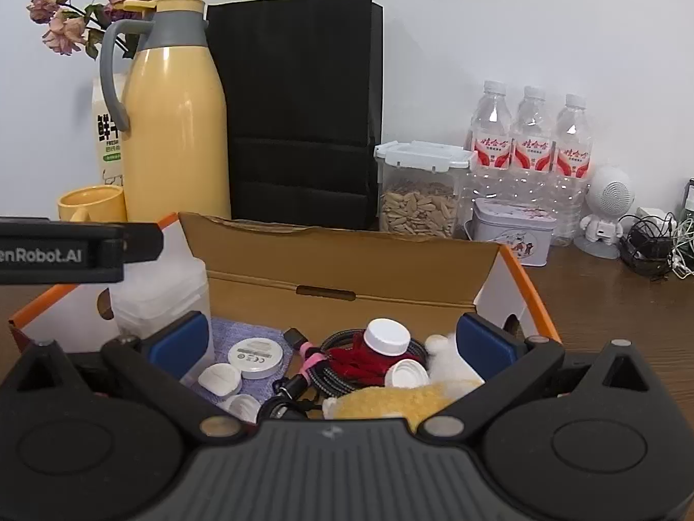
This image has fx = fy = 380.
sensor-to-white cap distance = 232 mm.
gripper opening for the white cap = 30 mm.
